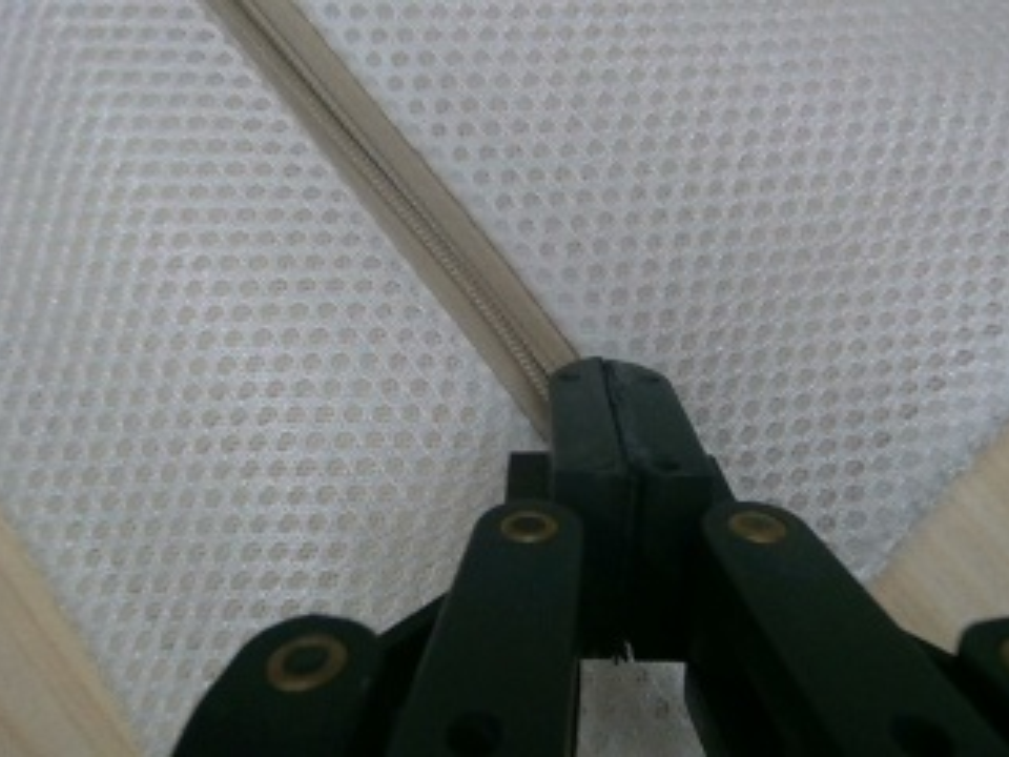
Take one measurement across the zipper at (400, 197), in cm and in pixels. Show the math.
Actual size ~ 1.3 cm
Edges: (375, 217), (432, 172)
Apparent size = sqrt((432 - 375)**2 + (217 - 172)**2) = 73 px
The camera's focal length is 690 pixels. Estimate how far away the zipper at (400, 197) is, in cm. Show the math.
Depth = focal length * actual size / apparent size = 690 * 1.3 / 73 = 12.3 cm
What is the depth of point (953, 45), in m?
0.127
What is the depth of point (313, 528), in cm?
9.7
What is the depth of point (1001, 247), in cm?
11.8
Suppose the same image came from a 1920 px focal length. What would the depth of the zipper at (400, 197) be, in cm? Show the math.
Depth = focal length * actual size / apparent size = 1920 * 1.3 / 73 = 34.2 cm
